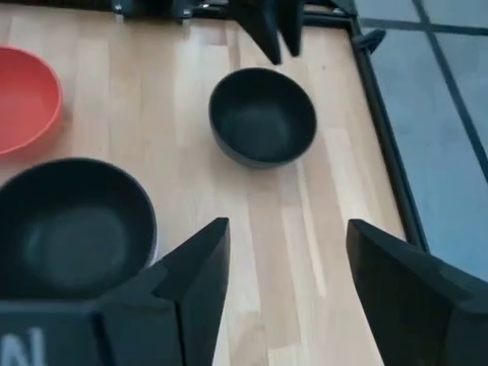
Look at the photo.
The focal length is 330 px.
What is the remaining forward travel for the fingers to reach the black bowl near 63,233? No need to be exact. The axial distance from the jaws to the black bowl near 63,233 is 22 cm.
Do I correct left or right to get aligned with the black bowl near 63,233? In this image, the black bowl near 63,233 sits on the gripper's left.
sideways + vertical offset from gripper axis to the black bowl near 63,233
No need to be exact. In gripper coordinates, pointing the fingers straight at the black bowl near 63,233 calls for a shift of 22 cm left and 12 cm down.
